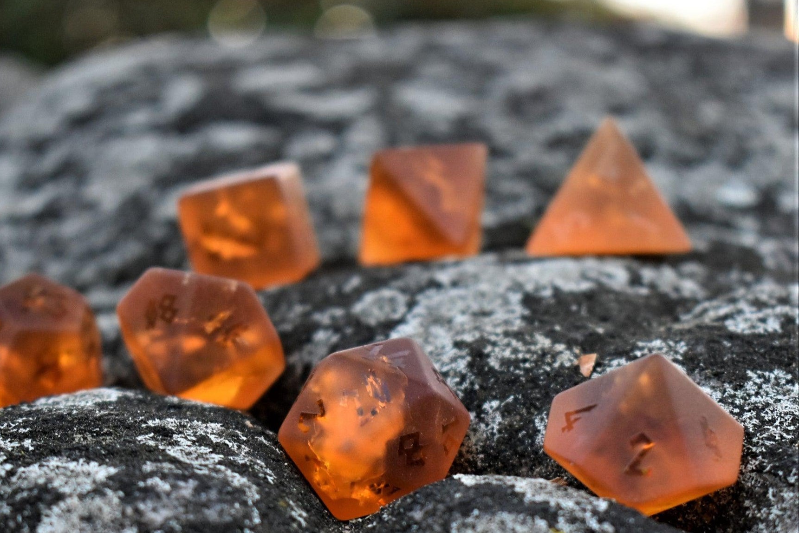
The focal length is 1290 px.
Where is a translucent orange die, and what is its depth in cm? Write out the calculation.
Location: (646, 437)
Edge pixels: (548, 418), (741, 455)
Size in the image = √((741 − 548)² + (455 − 418)²) = 197 px
Physical size ≈ 2.1 cm
Depth = focal length × physical size / size in the image = 1290 × 2.1 / 197 = 13.8 cm
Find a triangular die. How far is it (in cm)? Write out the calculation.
Location: (607, 207)
Edge pixels: (546, 210), (667, 205)
Size in the image = √((667 − 546)² + (210 − 205)²) = 121 px
Physical size ≈ 1.7 cm
Depth = focal length × physical size / size in the image = 1290 × 1.7 / 121 = 18.1 cm
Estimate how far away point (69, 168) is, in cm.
22.4
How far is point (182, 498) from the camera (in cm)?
13.2
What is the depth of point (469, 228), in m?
0.190
